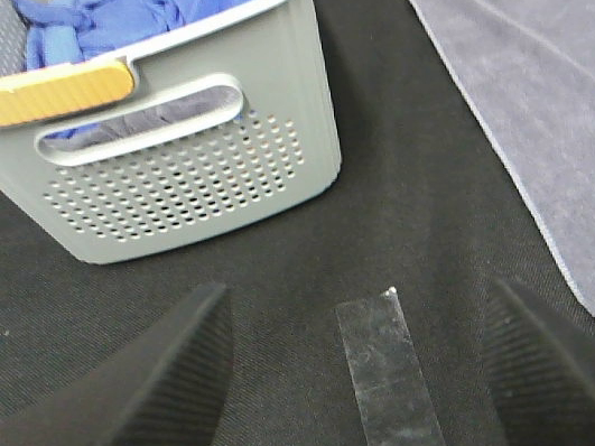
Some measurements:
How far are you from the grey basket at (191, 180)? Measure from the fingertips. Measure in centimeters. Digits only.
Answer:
28.5
